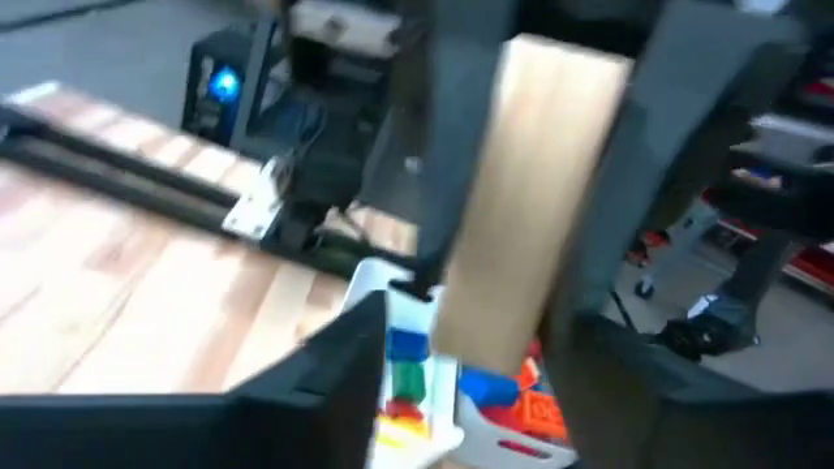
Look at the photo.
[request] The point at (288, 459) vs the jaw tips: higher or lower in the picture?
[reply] Lower
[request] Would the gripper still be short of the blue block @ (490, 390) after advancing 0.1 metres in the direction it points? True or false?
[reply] True
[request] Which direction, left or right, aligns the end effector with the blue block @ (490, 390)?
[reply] Right
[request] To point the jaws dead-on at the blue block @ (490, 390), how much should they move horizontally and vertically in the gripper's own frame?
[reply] Right 0.055 metres, down 0.216 metres
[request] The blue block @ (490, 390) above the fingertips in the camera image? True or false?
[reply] False
